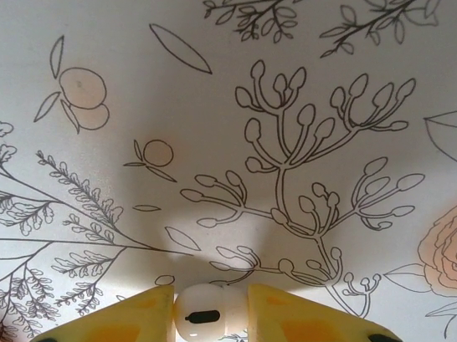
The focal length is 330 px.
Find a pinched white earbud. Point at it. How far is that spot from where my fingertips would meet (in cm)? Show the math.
Where the fingertips would meet: pixel (210, 299), depth: about 9.3 cm
Pinched white earbud: pixel (202, 314), depth: about 8.7 cm
Forward = object depth - fingertip depth = 8.7 - 9.3 = -0.6 cm
Right of the fingertips: about -0.2 cm
Down from the fingertips: about 0.2 cm
Straight-line distance = sqrt(forward^2 + right^2 + down^2) = sqrt((-0.6)^2 + (-0.2)^2 + 0.2^2) = 0.7 cm
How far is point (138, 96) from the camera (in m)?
0.067
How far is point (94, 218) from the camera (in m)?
0.084
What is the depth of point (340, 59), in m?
0.062
